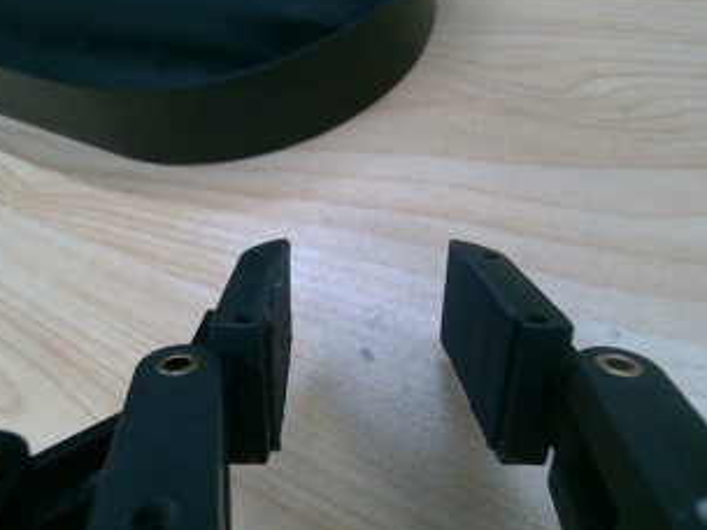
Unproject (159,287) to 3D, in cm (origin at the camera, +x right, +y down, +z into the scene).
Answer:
(-5.3, 0.6, 13.6)

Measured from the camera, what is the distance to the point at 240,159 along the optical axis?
15.8cm

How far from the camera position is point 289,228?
14.1 cm

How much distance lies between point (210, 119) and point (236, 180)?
0.020 m

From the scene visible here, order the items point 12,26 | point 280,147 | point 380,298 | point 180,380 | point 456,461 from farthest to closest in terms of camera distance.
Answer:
point 12,26
point 280,147
point 380,298
point 456,461
point 180,380

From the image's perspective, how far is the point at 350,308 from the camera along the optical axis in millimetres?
125

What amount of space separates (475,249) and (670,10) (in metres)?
0.139

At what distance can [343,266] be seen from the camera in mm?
132

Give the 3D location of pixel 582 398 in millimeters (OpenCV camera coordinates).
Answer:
(29, 17, 66)

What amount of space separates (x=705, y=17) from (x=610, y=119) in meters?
0.058

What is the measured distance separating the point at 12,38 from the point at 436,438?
9.66 inches

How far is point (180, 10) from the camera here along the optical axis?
21.0 centimetres

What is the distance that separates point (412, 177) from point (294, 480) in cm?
8.6

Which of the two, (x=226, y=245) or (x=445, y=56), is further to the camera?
(x=445, y=56)

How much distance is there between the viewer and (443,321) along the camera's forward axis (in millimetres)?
121

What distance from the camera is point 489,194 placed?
139 mm

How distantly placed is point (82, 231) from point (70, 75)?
84mm

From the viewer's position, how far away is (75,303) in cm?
13.6

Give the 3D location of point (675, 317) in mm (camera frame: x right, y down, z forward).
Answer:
(71, 12, 115)

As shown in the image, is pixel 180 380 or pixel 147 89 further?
pixel 147 89

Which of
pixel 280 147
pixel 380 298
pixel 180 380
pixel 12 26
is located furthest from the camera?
pixel 12 26

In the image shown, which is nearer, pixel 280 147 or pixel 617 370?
pixel 617 370

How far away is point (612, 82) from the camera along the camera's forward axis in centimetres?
15.7
